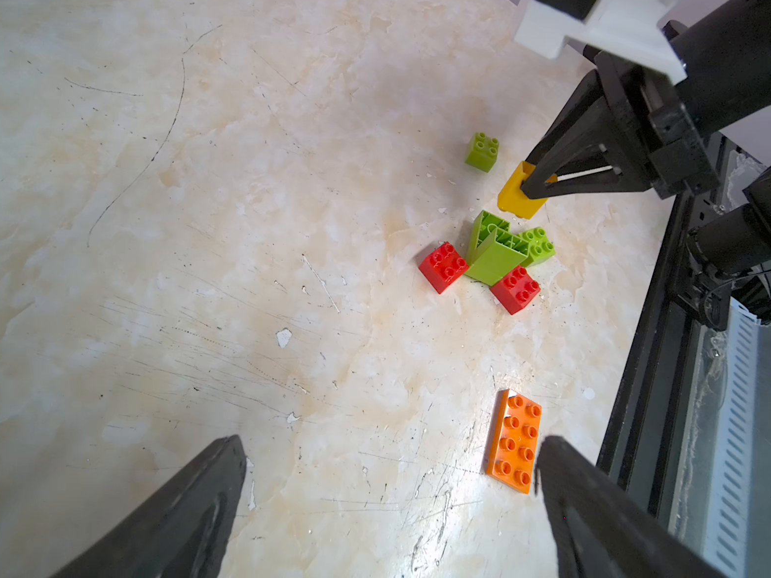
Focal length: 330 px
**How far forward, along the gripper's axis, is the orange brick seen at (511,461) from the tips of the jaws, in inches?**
3.9 in

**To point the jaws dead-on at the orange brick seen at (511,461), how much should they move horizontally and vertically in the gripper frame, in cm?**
right 9.6 cm, down 14.6 cm

